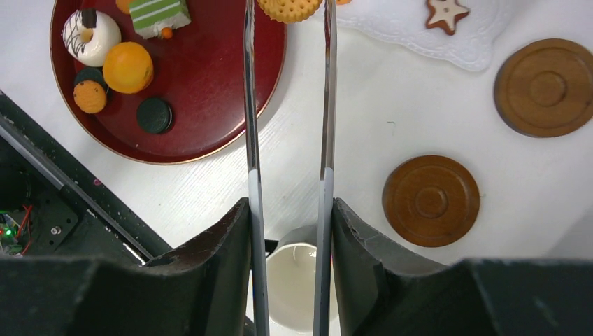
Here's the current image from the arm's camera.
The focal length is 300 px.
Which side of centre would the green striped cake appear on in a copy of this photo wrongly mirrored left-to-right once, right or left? right
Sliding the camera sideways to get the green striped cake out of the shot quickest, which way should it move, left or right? right
